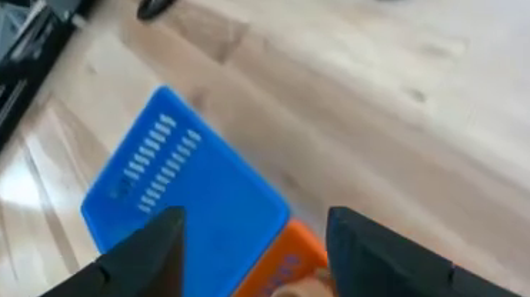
(1) Want the blue basket at pixel [176, 166] farther from the image centre? Push it from which side, left or right?
Solution: right
(2) Suppose the arm on whichever side of the frame is closer handles the blue basket at pixel [176, 166]. Is that the left-side arm?
Solution: yes
